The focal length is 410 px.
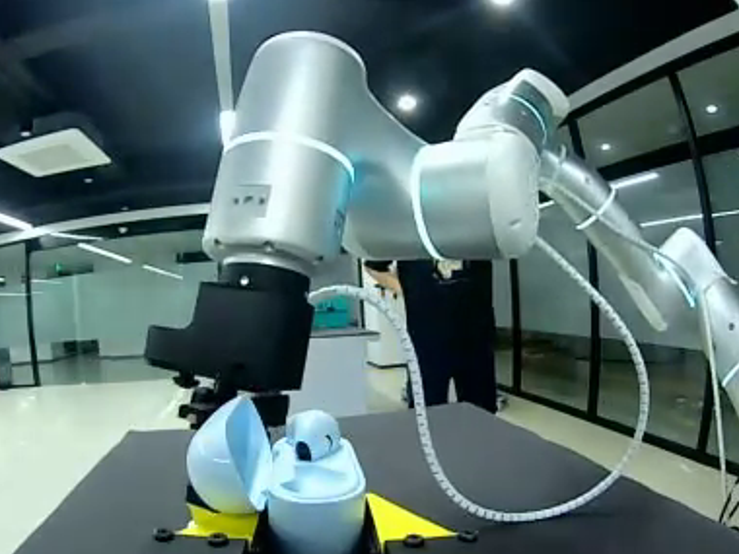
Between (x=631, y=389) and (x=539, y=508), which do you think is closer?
(x=539, y=508)

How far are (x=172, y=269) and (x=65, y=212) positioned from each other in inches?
68.56

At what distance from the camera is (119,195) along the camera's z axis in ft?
14.632

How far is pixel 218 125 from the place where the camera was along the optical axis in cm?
353.8

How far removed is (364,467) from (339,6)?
102.49 inches

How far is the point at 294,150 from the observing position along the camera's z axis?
0.253 m

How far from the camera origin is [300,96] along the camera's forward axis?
0.861 ft

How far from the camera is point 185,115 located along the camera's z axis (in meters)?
3.228

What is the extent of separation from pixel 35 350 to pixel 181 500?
18.221 ft

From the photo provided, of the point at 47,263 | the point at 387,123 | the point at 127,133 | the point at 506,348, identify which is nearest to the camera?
the point at 387,123

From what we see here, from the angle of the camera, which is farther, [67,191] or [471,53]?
[67,191]

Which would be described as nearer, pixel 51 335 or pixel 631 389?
pixel 631 389

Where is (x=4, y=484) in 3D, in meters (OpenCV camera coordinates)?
(-2.037, 1.070, 1.375)

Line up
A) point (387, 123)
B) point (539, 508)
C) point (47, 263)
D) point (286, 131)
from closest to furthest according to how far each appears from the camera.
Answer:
point (286, 131), point (387, 123), point (539, 508), point (47, 263)

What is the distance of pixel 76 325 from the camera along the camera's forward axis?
4272mm

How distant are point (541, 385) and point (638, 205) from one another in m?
1.770

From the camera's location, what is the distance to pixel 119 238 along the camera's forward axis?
4.621 metres

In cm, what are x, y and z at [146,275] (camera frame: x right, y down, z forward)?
(-279.3, -10.7, 465.3)

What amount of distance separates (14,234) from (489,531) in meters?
6.240

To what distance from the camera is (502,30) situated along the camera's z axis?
239.5 cm

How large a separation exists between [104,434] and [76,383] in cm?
247.1

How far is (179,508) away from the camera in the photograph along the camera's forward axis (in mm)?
360

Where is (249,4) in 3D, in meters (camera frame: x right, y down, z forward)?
(-0.660, -1.708, 2.034)
